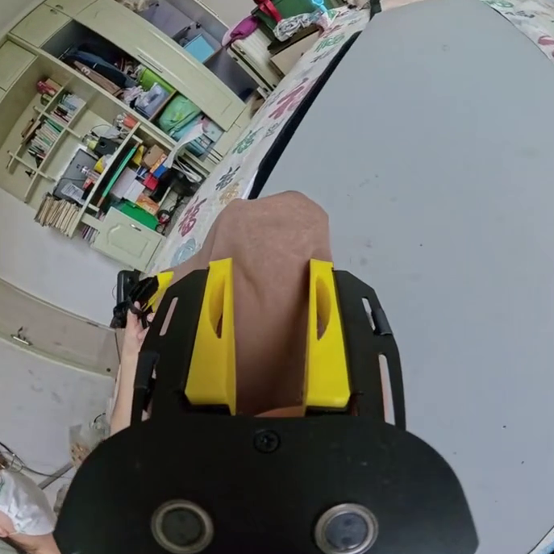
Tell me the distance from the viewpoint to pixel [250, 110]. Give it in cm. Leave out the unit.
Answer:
241.1
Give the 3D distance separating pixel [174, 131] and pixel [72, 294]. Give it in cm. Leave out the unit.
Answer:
237.8
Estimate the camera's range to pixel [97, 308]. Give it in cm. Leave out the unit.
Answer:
250.9
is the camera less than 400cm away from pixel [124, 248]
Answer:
Yes
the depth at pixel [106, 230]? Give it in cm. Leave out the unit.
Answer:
191.5
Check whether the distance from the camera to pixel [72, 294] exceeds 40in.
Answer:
Yes
